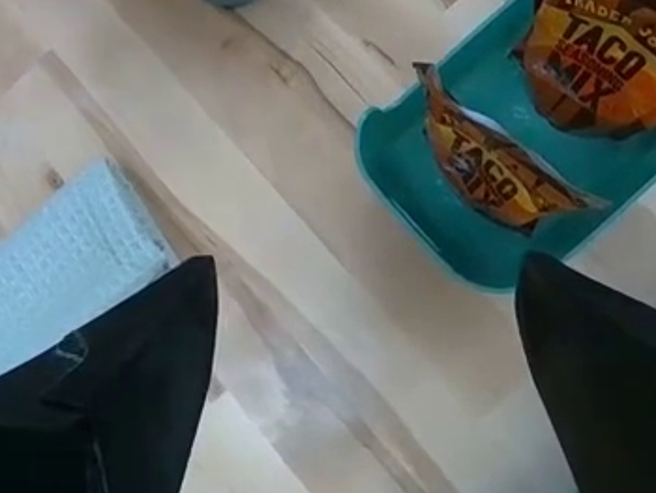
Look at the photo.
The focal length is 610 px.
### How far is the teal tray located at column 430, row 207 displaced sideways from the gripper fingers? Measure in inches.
right: 1.8

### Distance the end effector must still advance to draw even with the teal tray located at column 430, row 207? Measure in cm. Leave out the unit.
19.8

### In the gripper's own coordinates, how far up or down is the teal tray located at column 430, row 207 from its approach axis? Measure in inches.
down: 2.6

